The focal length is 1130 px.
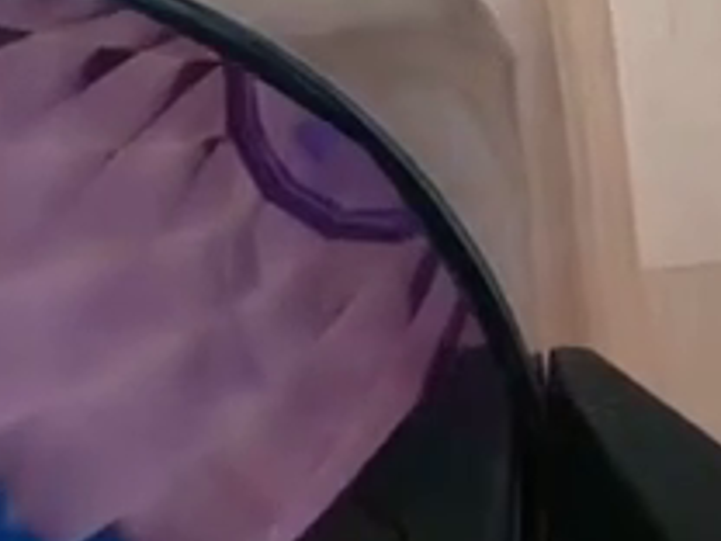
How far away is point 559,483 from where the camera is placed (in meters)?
0.10

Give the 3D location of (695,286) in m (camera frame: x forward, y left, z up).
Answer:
(0.250, -0.076, -0.003)

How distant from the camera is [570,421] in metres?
0.09

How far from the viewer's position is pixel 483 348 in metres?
0.10

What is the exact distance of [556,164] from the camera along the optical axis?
0.26 m

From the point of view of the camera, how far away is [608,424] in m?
0.09

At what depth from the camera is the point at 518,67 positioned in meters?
0.26

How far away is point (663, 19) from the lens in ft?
0.83

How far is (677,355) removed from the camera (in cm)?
25.0

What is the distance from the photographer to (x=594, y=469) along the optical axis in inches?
3.30
